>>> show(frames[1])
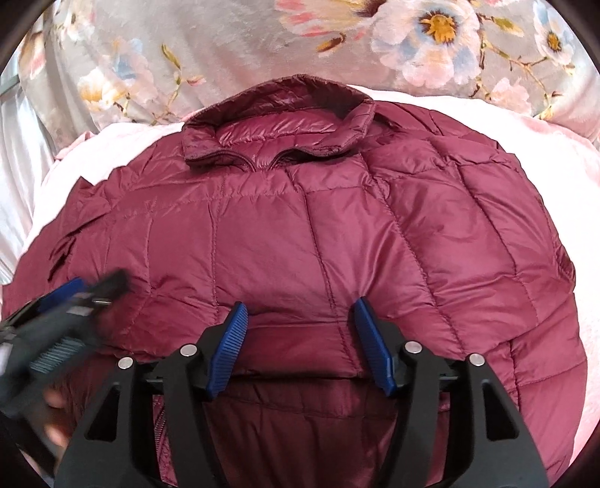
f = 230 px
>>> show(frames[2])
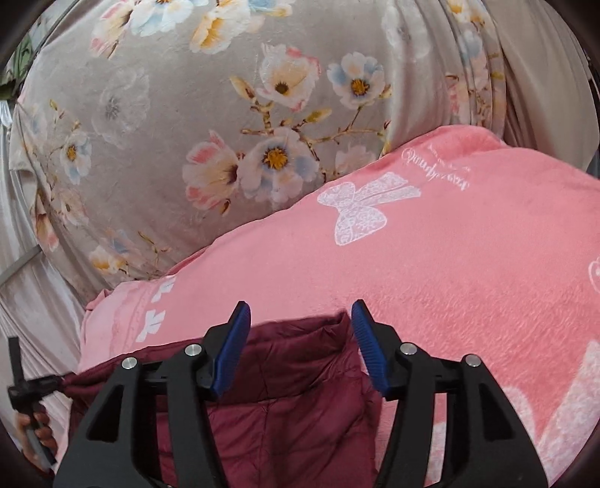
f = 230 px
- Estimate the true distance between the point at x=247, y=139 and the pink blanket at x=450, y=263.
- About 51.0 cm
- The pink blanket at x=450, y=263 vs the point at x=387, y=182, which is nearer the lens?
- The pink blanket at x=450, y=263
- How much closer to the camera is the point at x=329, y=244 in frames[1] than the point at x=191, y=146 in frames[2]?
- 35.6 cm
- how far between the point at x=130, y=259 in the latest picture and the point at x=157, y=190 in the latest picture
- About 31.6 cm
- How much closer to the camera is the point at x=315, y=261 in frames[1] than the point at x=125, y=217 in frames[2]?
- 42.3 cm
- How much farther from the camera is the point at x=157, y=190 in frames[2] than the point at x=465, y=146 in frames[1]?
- 38.1 cm
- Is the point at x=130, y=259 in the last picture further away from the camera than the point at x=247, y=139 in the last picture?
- Yep
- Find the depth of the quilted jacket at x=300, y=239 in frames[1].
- About 13.7 cm
